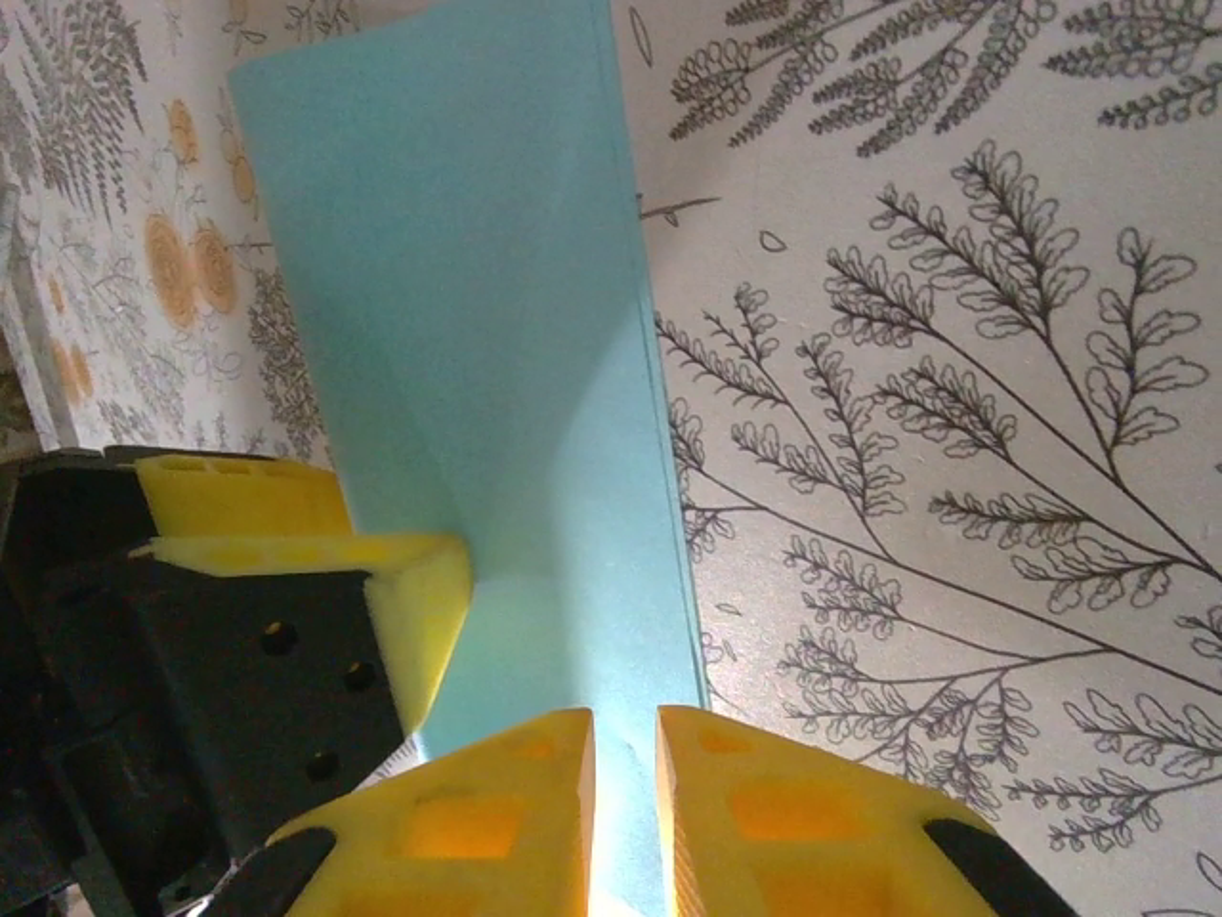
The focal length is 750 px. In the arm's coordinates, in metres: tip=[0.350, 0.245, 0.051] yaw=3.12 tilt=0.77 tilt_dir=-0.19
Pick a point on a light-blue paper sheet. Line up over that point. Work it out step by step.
Light-blue paper sheet: pixel (440, 153)
Where the gripper would land: (785, 623)
Error right in the picture ≈ -0.073 m
Error up in the picture ≈ 0.074 m
Picture right, in the arm's axes = (cos(yaw), sin(yaw)) = (cos(3.12), sin(3.12)) = (-1.000, 0.022)
Picture up, in the arm's axes = (-sin(yaw), cos(yaw)) = (-0.022, -1.000)
Move = error right × picture right + error up × picture up = -0.073 × (-1.000, 0.022) + 0.074 × (-0.022, -1.000) = (0.071, -0.076) m
Target = tip + move = (0.350, 0.245) + (0.071, -0.076) = (0.421, 0.169) m
Distance to move = √(0.071² + (-0.076)²) = 0.104 m
Already lined up (within 0.02 m)? 0.104 ≥ 0.02, so no
